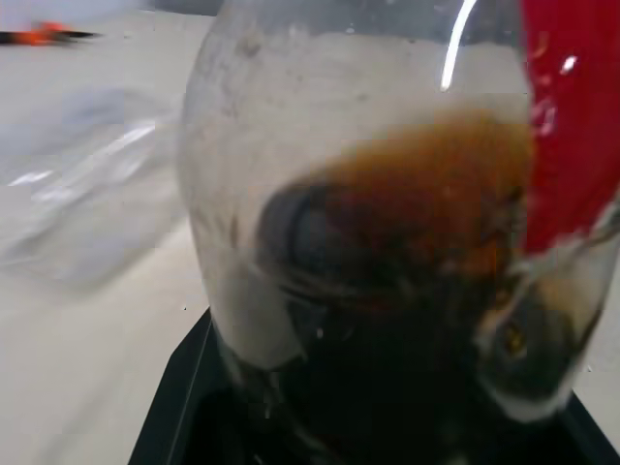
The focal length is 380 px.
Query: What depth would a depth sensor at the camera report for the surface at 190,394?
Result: about 6.2 cm
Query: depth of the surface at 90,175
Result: about 22.2 cm
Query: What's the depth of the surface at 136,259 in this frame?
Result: about 17.9 cm
